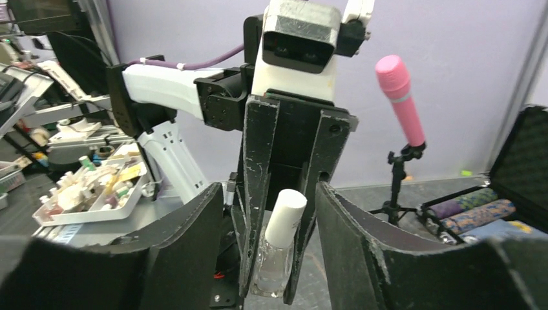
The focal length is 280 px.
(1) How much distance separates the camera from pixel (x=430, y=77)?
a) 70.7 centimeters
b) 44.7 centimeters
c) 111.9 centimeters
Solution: a)
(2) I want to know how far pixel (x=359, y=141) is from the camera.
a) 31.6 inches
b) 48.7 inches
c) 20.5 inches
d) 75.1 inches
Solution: a)
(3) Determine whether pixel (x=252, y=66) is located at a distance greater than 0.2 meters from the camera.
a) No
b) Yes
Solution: b)
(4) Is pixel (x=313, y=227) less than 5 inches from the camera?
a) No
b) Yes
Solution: a)
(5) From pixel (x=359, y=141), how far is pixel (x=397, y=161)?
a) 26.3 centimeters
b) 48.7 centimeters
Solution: a)
